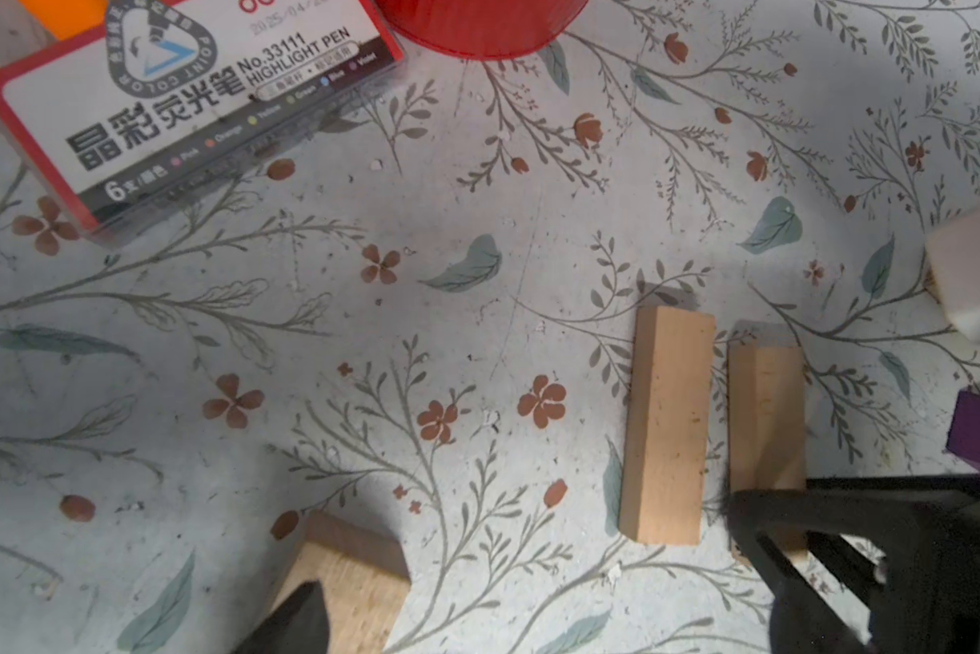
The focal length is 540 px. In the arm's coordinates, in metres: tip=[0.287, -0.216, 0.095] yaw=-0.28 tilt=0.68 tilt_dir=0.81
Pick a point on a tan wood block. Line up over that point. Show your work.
Tan wood block: pixel (661, 459)
Going straight down, the gripper lands at: (450, 509)
Gap right in the picture ≈ 0.068 m
Gap up in the picture ≈ 0.013 m
Picture right, in the arm's axes = (cos(yaw), sin(yaw)) = (cos(-0.28), sin(-0.28)) = (0.961, -0.276)
Picture up, in the arm's axes = (-sin(yaw), cos(yaw)) = (0.276, 0.961)
Move = gap right × picture right + gap up × picture up = 0.068 × (0.961, -0.276) + 0.013 × (0.276, 0.961) = (0.069, -0.006) m
Goal = tip + move = (0.287, -0.216) + (0.069, -0.006) = (0.356, -0.222) m
Length of the move = √(0.069² + (-0.006)²) = 0.069 m
Lined up to begin with (within 0.02 m)? 0.069 ≥ 0.02, so no
